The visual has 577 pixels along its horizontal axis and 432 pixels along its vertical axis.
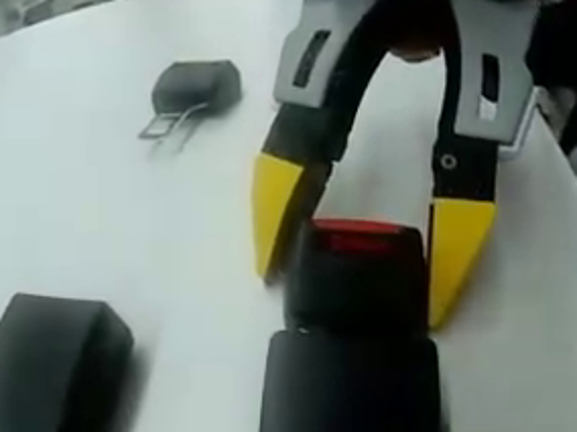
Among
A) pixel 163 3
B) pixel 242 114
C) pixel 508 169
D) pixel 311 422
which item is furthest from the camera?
pixel 163 3

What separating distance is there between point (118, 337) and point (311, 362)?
7.4cm

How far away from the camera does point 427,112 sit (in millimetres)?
266

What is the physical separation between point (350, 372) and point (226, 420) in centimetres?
4.9

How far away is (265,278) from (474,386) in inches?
3.58

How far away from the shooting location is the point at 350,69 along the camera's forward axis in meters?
0.169

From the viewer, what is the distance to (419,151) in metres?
0.234

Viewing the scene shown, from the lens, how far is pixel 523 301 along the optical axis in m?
0.157

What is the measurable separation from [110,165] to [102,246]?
6.9cm

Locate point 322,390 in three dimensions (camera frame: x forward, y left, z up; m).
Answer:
(0.109, -0.009, -0.047)

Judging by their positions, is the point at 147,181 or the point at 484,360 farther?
the point at 147,181

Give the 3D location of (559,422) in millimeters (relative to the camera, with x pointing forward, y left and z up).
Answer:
(117, -96, -70)

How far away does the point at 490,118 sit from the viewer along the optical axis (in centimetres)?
14.0

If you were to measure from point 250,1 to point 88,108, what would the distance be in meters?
0.279

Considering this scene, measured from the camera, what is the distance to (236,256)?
182 millimetres

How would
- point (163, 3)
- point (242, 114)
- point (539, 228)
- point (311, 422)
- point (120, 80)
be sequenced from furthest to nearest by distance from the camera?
point (163, 3)
point (120, 80)
point (242, 114)
point (539, 228)
point (311, 422)

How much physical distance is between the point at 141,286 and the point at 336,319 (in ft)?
0.291

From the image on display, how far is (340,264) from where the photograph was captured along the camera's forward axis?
0.140 meters

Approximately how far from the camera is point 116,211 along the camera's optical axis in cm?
21.1

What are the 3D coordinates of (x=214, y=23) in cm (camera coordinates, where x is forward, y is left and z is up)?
(42.8, 8.2, 21.1)

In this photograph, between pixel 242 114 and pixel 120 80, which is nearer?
pixel 242 114

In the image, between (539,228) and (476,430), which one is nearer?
(476,430)

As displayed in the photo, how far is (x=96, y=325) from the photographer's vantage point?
0.133 meters
